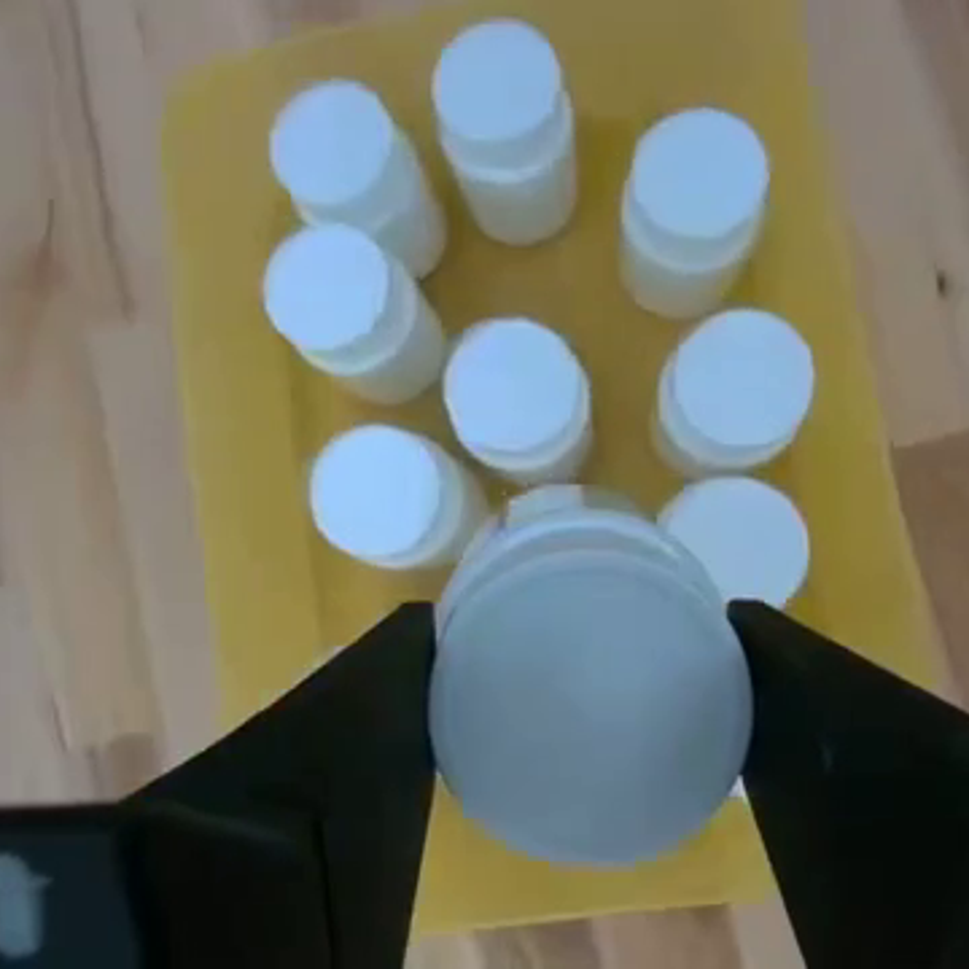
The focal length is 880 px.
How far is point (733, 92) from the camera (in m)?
0.269
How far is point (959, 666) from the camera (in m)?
0.275
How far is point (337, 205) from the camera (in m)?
0.239
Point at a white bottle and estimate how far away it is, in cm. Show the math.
Location: (588, 706)
Edge pixels: (590, 510), (590, 865)
Apparent size = 865 - 510 = 355 px
Physical size ≈ 3.9 cm
Depth = focal length × physical size / apparent size = 880 × 3.9 / 355 = 9.7 cm
